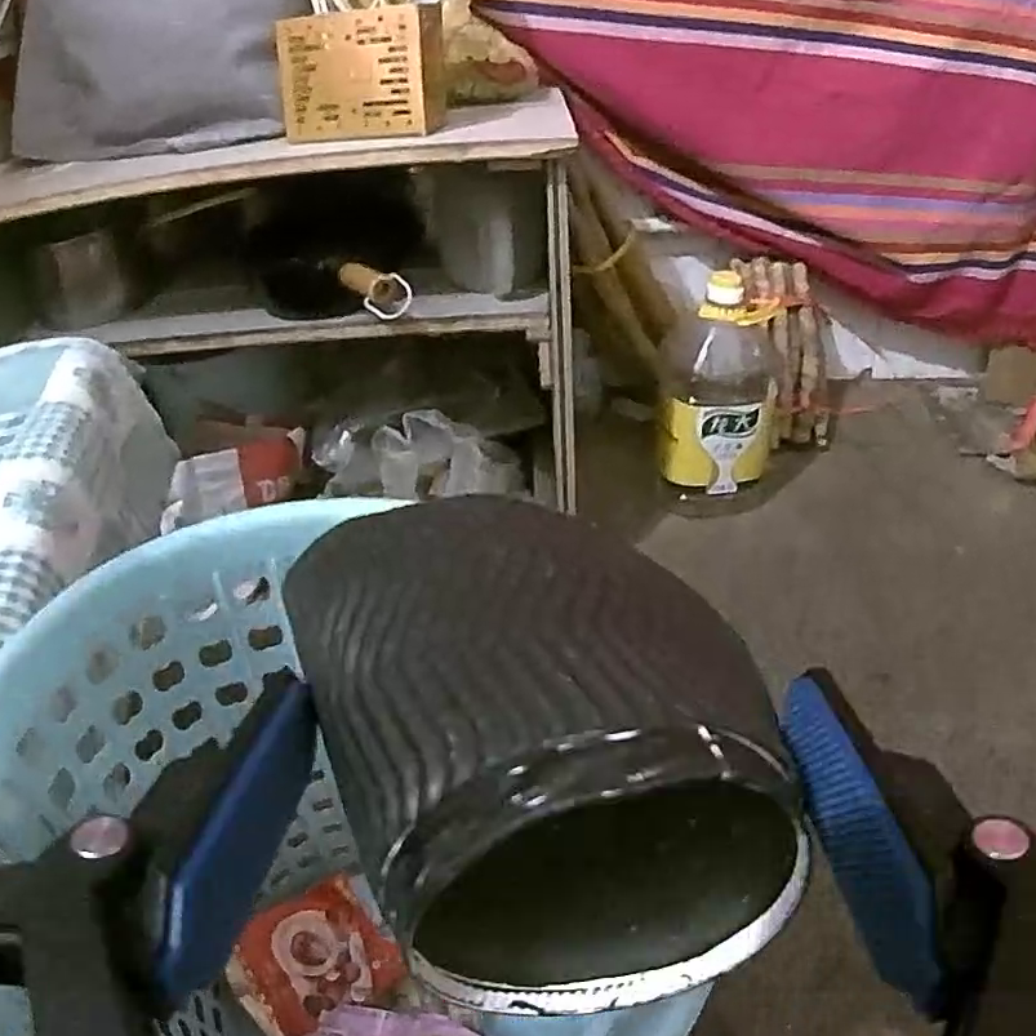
Judging sizes from this photo as if everything were the same distance away, would you overestimate or underestimate the size of the black ribbed cup @ (554,739) relative to the oil bottle @ (719,368)? overestimate
Would shifting the oil bottle @ (719,368) to the left, in the camera's view, reduce its clearance from the black ribbed cup @ (554,739)? yes
If the black ribbed cup @ (554,739) were nudged slightly leftward in the image, would it get farther sideways from the oil bottle @ (719,368)? yes
A crop window starts centred on the image; to move it farther from the light blue basket @ (145,665), should it slide left or right? right
Flicking between left and right images of a stereo camera here, which would appear to jump more: the black ribbed cup @ (554,739) or the oil bottle @ (719,368)? the black ribbed cup
